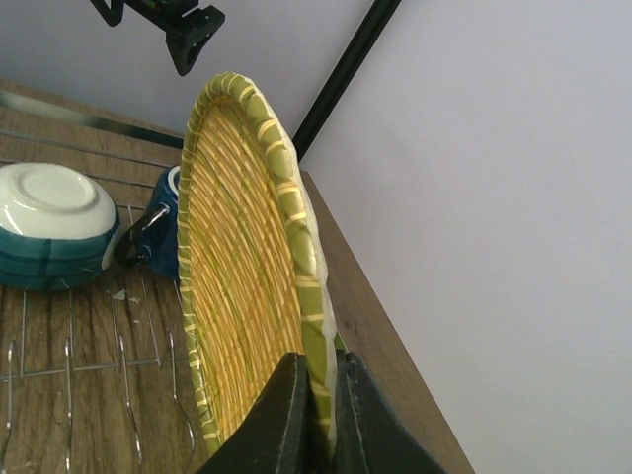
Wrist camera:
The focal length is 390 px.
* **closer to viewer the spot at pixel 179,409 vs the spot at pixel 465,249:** the spot at pixel 179,409
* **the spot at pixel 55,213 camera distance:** 28.8 centimeters
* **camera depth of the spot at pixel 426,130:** 57.8 centimeters
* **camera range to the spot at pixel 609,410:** 36.1 centimeters
